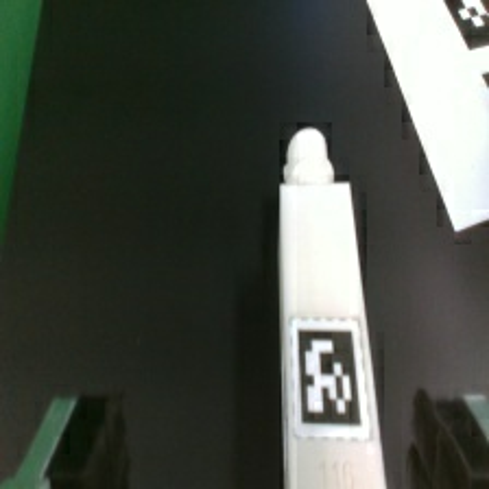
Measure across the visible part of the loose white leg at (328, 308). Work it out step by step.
True span ≈ 3.1 cm
Edges: (280, 311), (363, 307)
Apparent span = √((363 - 280)² + (311 - 307)²) = 83 px
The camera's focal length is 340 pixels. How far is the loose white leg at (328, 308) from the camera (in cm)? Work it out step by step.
Depth = focal length × true span / apparent span = 340 × 3.1 / 83 = 12.7 cm
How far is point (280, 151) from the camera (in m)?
0.200
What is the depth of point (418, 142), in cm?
19.8
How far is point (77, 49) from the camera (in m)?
0.242
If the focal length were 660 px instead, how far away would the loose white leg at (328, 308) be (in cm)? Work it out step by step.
Depth = focal length × true span / apparent span = 660 × 3.1 / 83 = 24.7 cm
